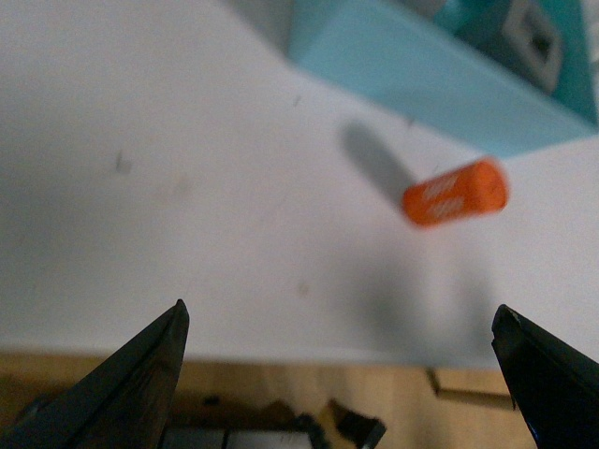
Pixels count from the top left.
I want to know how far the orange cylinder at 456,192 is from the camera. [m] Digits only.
0.305
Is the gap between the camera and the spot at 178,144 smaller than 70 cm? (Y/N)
Y.
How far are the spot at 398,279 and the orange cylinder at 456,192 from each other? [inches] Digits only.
3.5
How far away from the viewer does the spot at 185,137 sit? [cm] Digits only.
26.9
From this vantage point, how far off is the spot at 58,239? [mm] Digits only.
218
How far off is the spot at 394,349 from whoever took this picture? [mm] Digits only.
317
